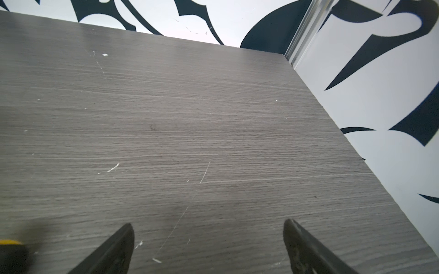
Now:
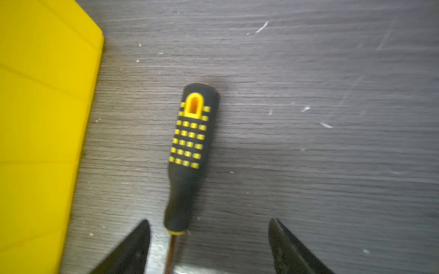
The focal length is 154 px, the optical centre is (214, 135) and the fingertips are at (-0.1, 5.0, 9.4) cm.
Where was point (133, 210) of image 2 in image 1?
out of view
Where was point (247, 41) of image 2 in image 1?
[97, 180]
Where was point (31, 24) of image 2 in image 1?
out of view
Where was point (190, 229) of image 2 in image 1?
out of view
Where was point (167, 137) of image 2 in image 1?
out of view
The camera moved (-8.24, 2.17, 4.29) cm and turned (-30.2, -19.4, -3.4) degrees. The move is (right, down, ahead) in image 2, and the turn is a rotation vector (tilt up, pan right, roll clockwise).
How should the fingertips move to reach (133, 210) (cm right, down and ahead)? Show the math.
In image 1: out of view, so can't triangulate
Depth ≈ 11.9 cm
Right of the camera ≈ -6.2 cm
Down from the camera ≈ 5.4 cm
Offset = (right, down, depth) − fingertips = (-6.2, 5.4, 11.9) − (-0.1, 5.0, 9.4) = (-6.1, 0.4, 2.5) cm
Between the fingers? no
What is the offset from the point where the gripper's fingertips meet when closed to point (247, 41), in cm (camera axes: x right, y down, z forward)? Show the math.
In image 1: (97, 180)
Lens distortion: small
Without the rotation = (97, 180) rotated by (30.2, 19.4, 3.4) degrees = (165, 91)
Disparity in x = 165 − 247 = -82 px
Pixels from centre = 165 − 214 = -49 px
Depth = (focal length × move right − pixels from centre × move ahead) ÷ disparity = (154 × (-8.24) − (-49) × 4.29) ÷ (-82) = (-1268.96 − (-210.21)) ÷ (-82) = -1058.75 ÷ (-82) = 12.9 cm
Right of the camera ≈ 2.8 cm
Down from the camera ≈ -7.4 cm
Offset = (right, down, depth) − fingertips = (2.8, -7.4, 12.9) − (-0.1, 5.0, 9.4) = (2.9, -12.4, 3.5) cm
Between the fingers? no
